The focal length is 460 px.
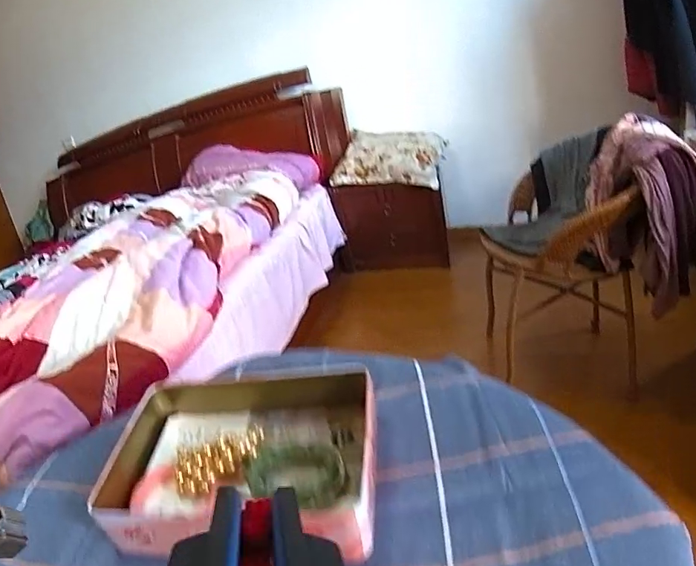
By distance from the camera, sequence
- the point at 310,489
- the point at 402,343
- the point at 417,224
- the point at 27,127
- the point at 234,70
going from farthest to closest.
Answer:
1. the point at 27,127
2. the point at 234,70
3. the point at 417,224
4. the point at 402,343
5. the point at 310,489

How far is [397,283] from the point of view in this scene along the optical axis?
2.167 m

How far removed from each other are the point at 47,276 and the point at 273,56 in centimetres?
177.4

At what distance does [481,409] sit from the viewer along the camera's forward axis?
1.159 ft

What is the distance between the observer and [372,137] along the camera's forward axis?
222.0 centimetres

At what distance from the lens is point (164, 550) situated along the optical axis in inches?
10.12

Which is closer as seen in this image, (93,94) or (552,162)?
(552,162)

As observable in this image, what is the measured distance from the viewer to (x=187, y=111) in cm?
238.3

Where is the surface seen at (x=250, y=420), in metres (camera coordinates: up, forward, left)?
(-0.121, 0.384, 0.085)

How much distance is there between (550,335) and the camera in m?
1.545

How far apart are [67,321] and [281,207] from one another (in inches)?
38.88

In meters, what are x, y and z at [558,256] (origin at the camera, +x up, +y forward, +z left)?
(0.090, 1.049, -0.525)

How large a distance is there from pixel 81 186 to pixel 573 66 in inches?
118.80

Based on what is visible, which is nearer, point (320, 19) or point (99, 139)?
point (320, 19)

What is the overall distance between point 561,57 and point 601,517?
8.121ft

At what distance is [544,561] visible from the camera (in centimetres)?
21.9

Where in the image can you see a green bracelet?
[296, 467]

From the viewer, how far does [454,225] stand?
250.9cm
